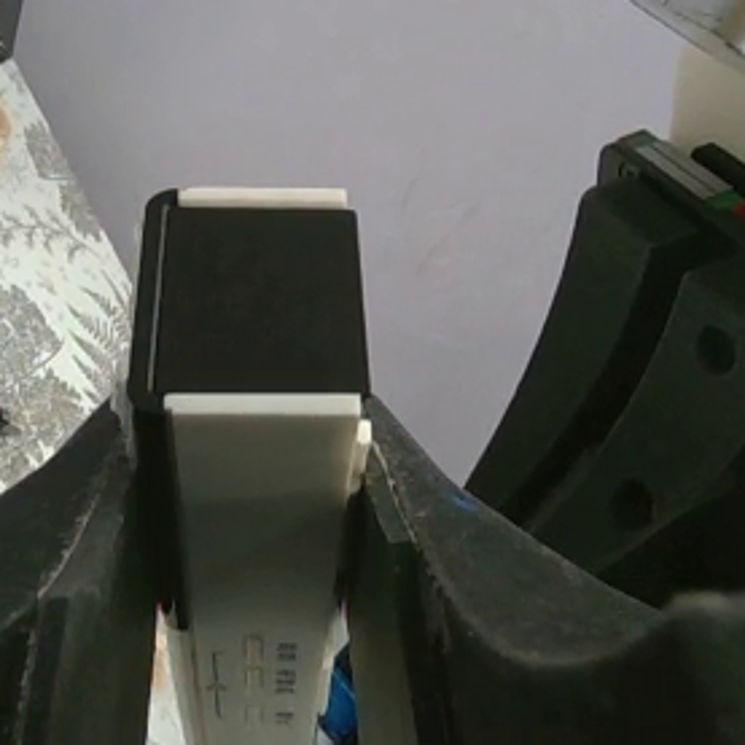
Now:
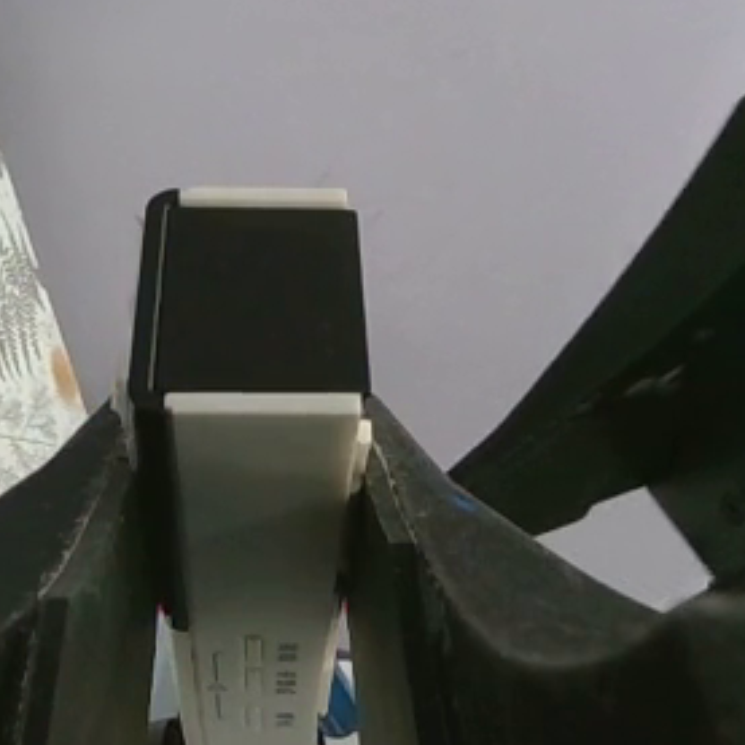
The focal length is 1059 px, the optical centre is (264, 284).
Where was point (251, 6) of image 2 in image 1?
[310, 30]
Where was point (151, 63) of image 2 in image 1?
[224, 103]
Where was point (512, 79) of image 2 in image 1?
[585, 48]
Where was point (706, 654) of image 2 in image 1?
on the gripper
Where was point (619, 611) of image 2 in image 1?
on the gripper
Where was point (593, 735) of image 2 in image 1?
on the gripper
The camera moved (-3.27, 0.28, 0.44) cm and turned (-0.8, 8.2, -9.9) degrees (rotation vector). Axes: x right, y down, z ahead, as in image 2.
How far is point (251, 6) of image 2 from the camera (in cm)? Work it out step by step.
Match in image 1: (310, 30)
Lens distortion: small
Without the rotation = (310, 30) rotated by (0.8, -8.2, 9.9) degrees = (203, 13)
Disparity in x = 203 − 251 = -48 px
Pixels from centre = 203 − 264 = -61 px
Depth = (focal length × move right − pixels from centre × move ahead) ÷ disparity = (1059 × (-3.27) − (-61) × 0.44) ÷ (-48) = (-3462.93 − (-26.84)) ÷ (-48) = -3436.09 ÷ (-48) = 71.6 cm
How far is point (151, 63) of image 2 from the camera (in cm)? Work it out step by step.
Match in image 1: (224, 103)
Lens distortion: small
Without the rotation = (224, 103) rotated by (0.8, -8.2, 9.9) degrees = (105, 68)
Disparity in x = 105 − 151 = -46 px
Pixels from centre = 105 − 264 = -159 px
Depth = (focal length × move right − pixels from centre × move ahead) ÷ disparity = (1059 × (-3.27) − (-159) × 0.44) ÷ (-46) = (-3462.93 − (-69.96)) ÷ (-46) = -3392.97 ÷ (-46) = 73.8 cm
